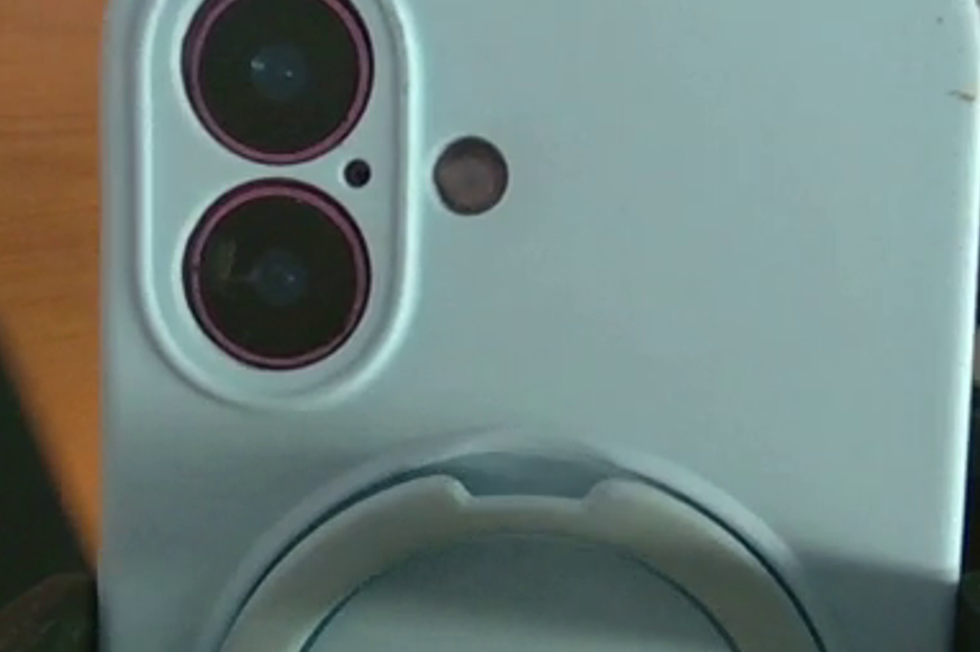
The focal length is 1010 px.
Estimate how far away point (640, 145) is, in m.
0.08
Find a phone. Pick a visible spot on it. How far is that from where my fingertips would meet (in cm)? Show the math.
Where the fingertips would meet: pixel (519, 637), depth ~ 9.5 cm
Phone: pixel (545, 216), depth ~ 7.8 cm
Ahead = object depth - fingertip depth = 7.8 - 9.5 = -1.7 cm
Right of the fingertips ~ 0.2 cm
Down from the fingertips ~ -3.9 cm
Distance = sqrt(ahead**2 + right**2 + down**2) = sqrt((-1.7)**2 + 0.2**2 + (-3.9)**2) = 4.3 cm
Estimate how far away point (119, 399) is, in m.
0.08
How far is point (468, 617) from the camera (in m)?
0.08
